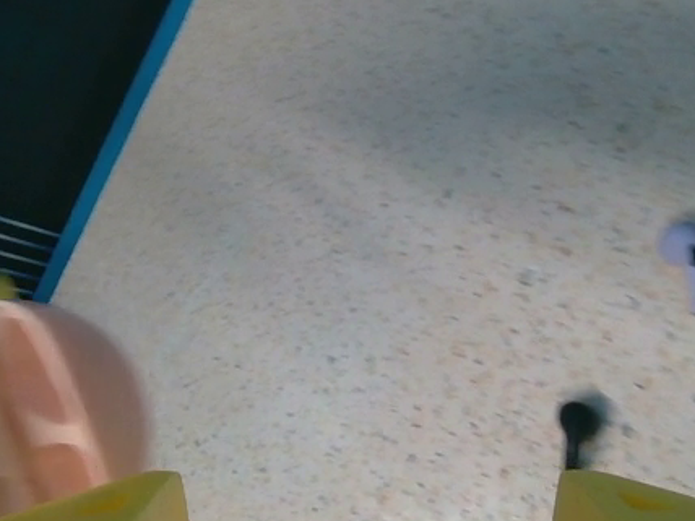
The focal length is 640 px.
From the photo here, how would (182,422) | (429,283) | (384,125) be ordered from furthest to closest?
(182,422)
(384,125)
(429,283)

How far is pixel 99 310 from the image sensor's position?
0.551 meters

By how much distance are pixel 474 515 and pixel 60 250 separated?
580 mm

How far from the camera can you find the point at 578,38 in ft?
0.914

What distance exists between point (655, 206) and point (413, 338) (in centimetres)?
12.0

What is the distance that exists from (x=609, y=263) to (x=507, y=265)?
4.5cm

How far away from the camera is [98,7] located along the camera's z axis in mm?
620

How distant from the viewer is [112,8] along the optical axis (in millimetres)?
627

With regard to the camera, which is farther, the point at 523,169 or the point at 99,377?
the point at 523,169

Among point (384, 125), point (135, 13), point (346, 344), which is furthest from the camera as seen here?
point (135, 13)

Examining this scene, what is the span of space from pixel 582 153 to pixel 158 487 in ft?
0.753

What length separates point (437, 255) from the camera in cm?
30.2

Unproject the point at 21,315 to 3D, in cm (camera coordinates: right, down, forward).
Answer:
(-4.9, 0.8, 9.6)

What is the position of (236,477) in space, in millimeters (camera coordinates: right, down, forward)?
(-63, 124, 362)

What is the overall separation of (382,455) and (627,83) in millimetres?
193

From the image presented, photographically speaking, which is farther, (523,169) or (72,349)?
(523,169)

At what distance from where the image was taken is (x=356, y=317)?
32.9 centimetres

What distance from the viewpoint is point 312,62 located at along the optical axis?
1.382 feet

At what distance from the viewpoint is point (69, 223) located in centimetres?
69.4

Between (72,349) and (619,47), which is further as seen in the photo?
(619,47)

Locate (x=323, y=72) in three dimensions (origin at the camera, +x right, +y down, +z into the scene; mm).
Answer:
(-15, -121, 409)

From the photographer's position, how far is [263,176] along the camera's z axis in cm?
42.5

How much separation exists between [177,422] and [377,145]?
0.732ft
